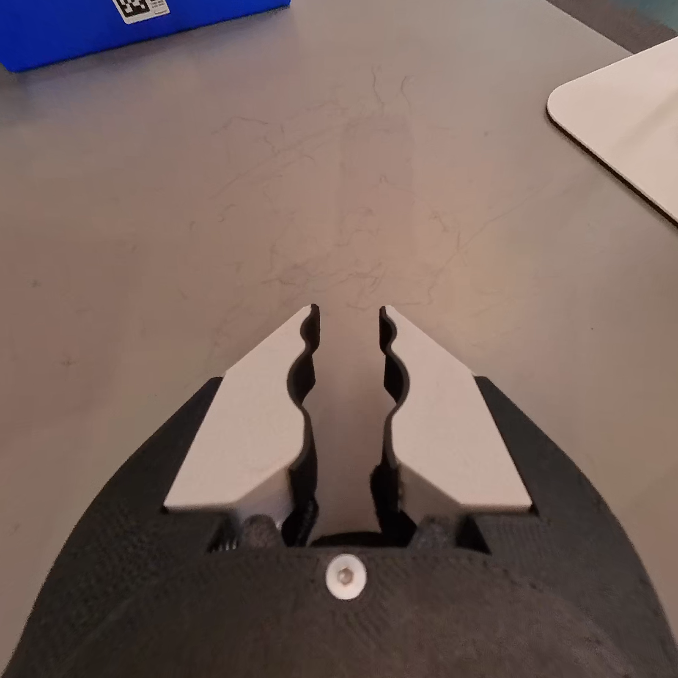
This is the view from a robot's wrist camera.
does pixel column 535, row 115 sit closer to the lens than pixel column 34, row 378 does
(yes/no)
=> no
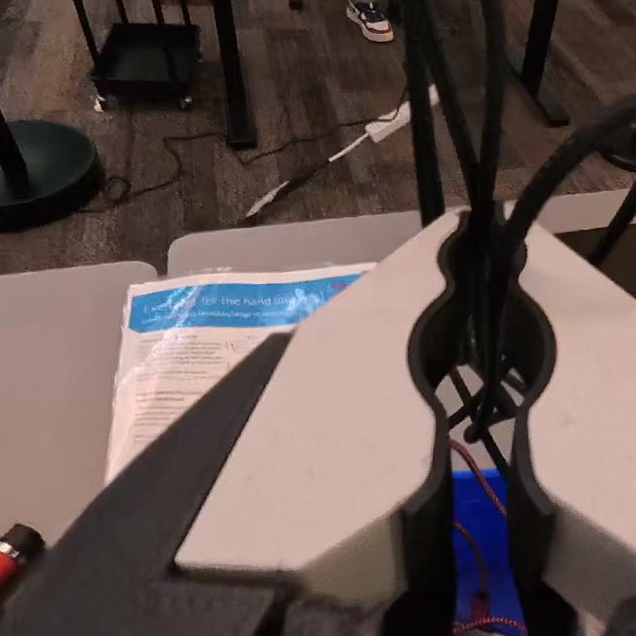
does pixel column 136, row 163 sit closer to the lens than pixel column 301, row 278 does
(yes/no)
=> no
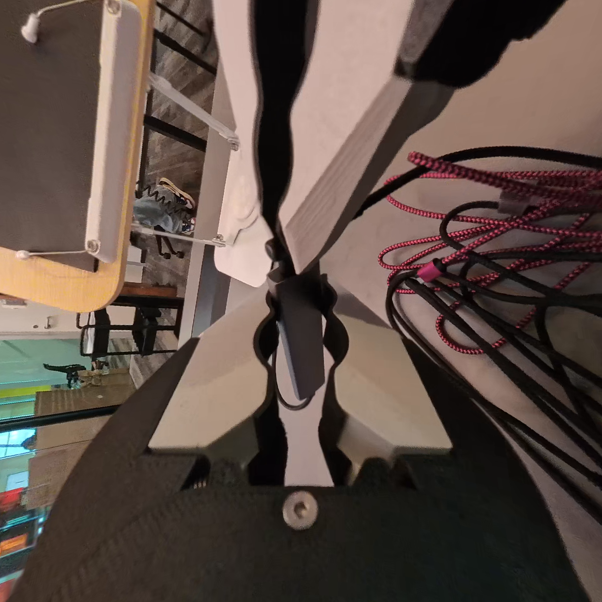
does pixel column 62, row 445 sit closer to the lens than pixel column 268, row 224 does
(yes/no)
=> no
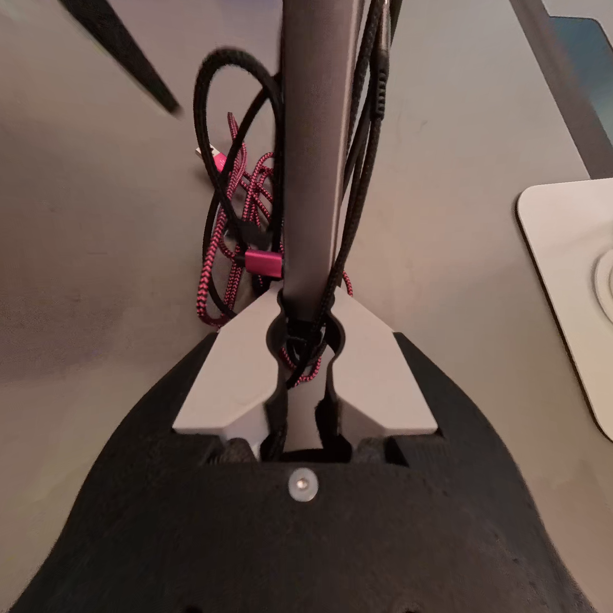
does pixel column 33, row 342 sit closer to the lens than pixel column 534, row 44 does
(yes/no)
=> yes
